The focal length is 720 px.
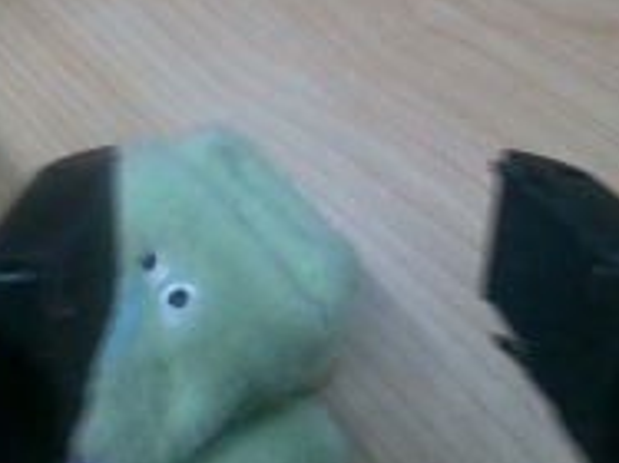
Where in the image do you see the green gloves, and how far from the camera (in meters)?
(230, 322), 0.155 meters

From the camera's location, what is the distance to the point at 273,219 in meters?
0.165

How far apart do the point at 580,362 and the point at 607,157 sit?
16.3cm

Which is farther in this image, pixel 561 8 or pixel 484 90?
pixel 561 8

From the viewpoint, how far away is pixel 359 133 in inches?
9.08

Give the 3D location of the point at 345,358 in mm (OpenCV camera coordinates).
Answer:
(9, 33, 195)

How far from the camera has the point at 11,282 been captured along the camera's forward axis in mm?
68

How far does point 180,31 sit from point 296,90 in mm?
51

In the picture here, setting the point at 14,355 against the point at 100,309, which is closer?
the point at 14,355

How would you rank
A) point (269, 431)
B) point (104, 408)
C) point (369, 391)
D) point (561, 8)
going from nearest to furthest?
1. point (104, 408)
2. point (269, 431)
3. point (369, 391)
4. point (561, 8)

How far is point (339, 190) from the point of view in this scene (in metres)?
0.220

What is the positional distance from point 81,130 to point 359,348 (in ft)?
0.373

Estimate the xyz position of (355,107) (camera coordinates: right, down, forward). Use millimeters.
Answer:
(15, -41, 236)

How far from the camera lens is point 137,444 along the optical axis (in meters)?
0.147

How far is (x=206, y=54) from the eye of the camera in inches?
9.72

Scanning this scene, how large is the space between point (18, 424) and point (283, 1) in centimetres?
21.5

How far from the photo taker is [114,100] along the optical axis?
236 mm

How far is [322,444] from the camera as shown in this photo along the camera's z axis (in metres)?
0.168
